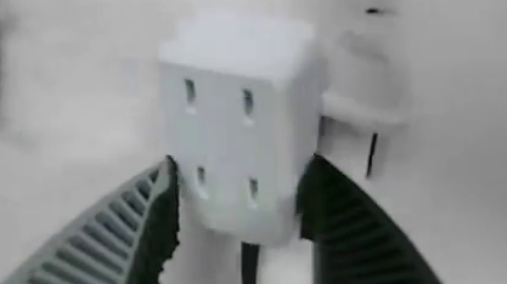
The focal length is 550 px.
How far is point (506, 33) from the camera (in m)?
0.12
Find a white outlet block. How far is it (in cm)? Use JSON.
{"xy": [240, 108], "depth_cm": 11.1}
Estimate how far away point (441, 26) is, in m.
0.12
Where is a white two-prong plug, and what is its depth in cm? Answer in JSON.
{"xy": [359, 90], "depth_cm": 12.0}
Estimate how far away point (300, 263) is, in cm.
14.7
